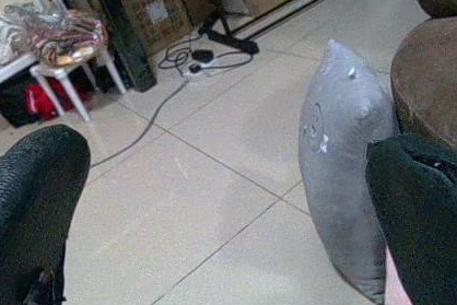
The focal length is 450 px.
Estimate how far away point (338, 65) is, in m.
0.728
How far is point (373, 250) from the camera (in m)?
0.739
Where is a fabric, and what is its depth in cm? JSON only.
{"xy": [347, 109], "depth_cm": 63.6}
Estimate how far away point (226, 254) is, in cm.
100.2
